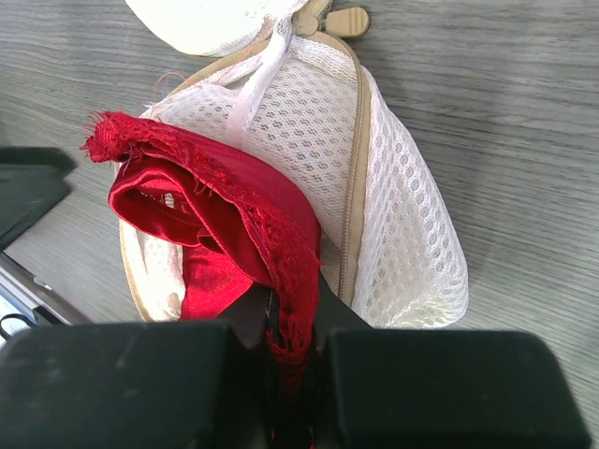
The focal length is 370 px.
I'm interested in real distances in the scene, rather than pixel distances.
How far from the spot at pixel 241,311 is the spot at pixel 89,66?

Close to 242 millimeters.

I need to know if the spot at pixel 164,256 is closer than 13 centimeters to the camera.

no

